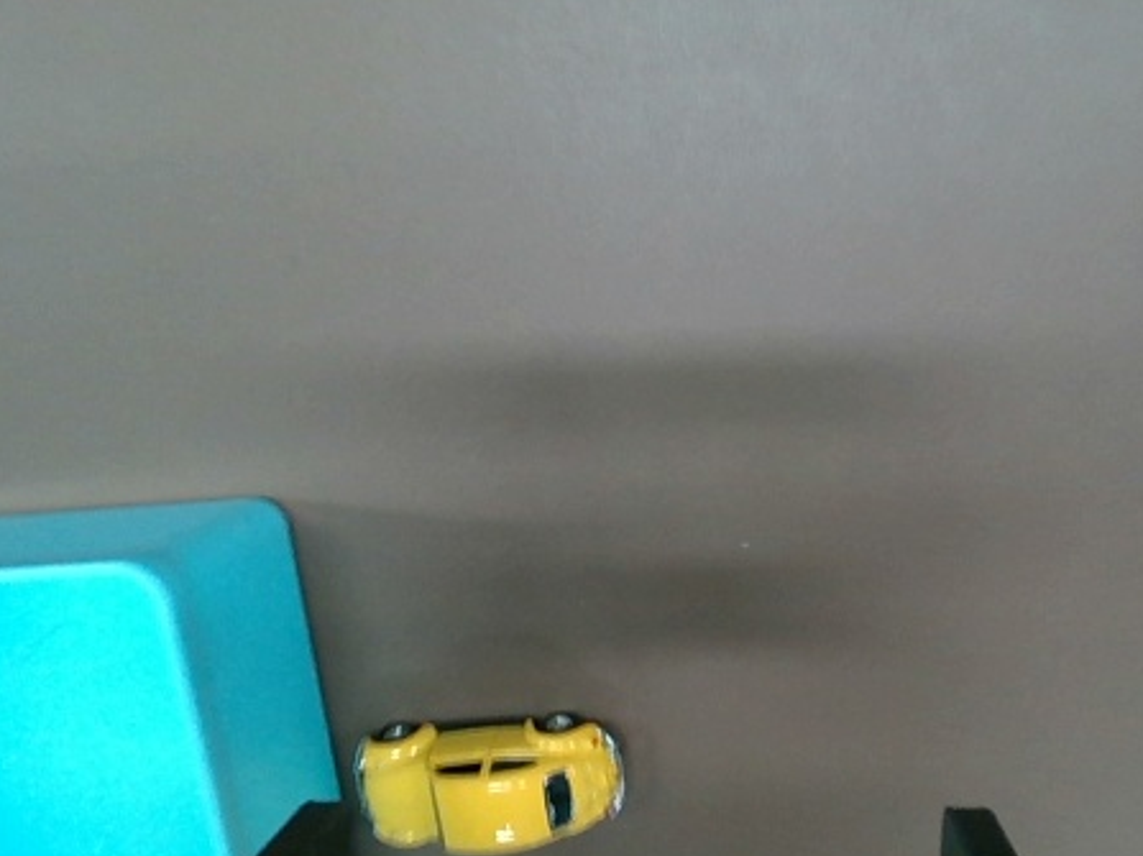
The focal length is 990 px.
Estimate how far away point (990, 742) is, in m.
0.418
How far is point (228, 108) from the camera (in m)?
0.363
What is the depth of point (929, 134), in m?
0.361
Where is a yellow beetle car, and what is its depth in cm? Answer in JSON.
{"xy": [494, 788], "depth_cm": 39.4}
